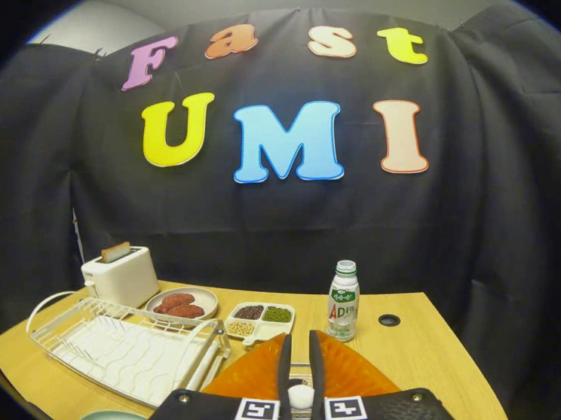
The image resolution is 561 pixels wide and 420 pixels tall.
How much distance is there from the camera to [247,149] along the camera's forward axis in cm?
76.4

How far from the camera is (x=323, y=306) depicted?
0.59 metres

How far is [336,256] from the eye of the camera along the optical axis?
761mm

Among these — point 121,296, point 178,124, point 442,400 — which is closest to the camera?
point 442,400

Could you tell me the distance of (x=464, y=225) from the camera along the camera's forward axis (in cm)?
66.1

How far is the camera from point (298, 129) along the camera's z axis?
2.421 ft

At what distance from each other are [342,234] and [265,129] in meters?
0.46

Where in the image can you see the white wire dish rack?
(131, 348)

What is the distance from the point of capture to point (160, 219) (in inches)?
32.43

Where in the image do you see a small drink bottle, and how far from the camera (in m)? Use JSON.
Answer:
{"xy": [342, 301], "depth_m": 0.409}

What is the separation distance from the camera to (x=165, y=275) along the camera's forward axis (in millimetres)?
845

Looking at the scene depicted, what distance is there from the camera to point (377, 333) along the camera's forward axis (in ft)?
1.46

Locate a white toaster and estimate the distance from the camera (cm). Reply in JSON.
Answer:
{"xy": [121, 275], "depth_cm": 51.7}

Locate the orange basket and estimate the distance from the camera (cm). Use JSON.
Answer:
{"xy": [248, 379], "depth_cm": 7.7}

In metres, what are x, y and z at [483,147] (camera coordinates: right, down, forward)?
(0.676, -0.278, 0.606)

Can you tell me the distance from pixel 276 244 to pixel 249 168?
0.942 feet

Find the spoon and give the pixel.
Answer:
(301, 397)

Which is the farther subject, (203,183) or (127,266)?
(203,183)

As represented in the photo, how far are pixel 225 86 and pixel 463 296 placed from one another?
1194 mm

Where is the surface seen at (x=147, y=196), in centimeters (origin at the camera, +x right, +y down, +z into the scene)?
(-49.1, -6.8, 82.1)

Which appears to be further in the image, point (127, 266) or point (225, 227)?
point (225, 227)

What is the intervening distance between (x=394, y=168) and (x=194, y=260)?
0.76 metres
